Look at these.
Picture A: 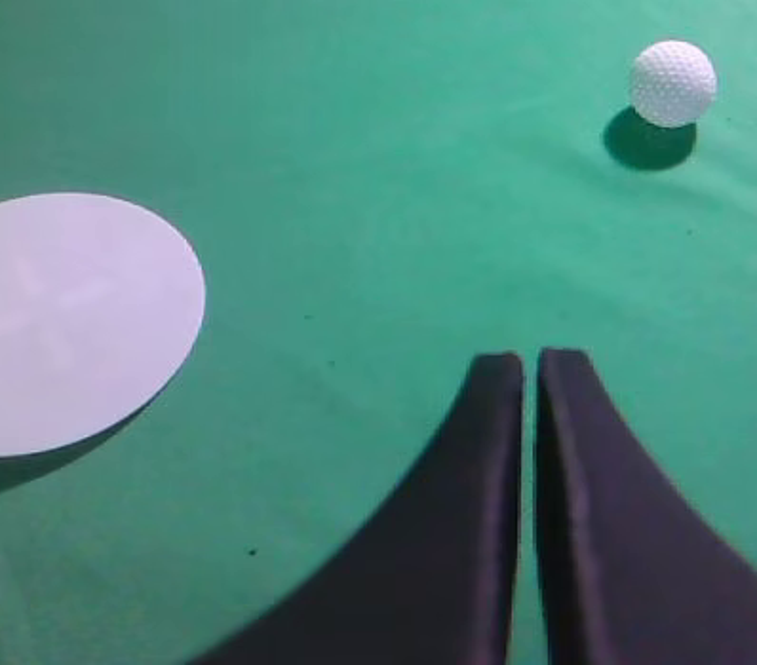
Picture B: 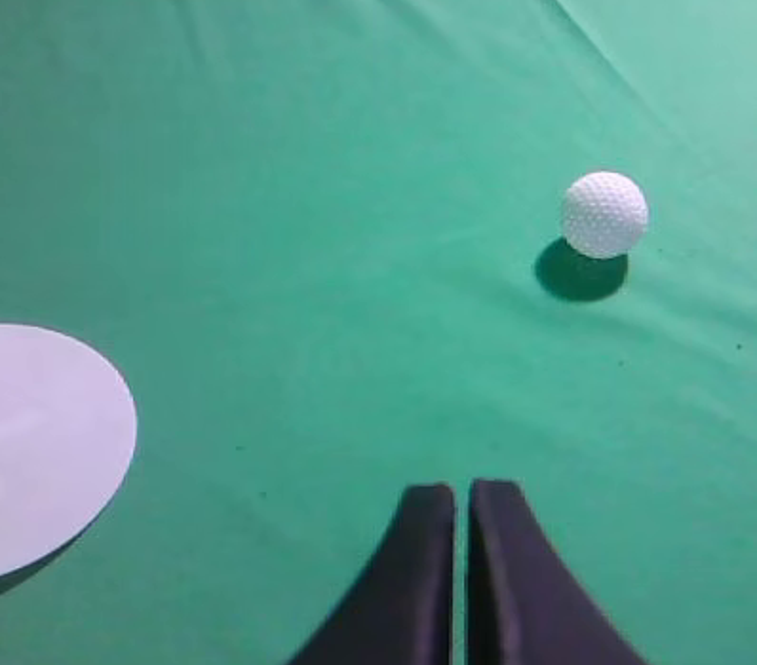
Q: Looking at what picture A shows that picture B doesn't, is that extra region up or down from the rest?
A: Down
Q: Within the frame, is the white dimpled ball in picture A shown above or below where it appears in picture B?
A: Above
